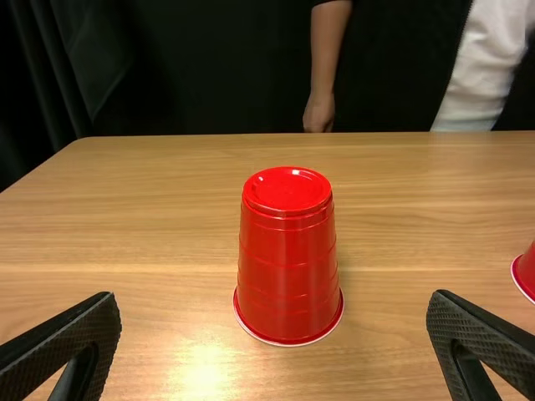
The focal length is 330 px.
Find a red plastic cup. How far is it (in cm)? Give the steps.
Position in the image: (288, 300)
Endpoints: (288, 167), (288, 346)
Size in the image = 346 - 167 = 179 px
Actual size: about 13.7 cm
Distance = focal length * actual size / size in the image = 330 * 13.7 / 179 = 25.3 cm
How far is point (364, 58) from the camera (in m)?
0.604
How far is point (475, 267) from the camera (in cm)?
31.4
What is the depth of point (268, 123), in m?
0.673
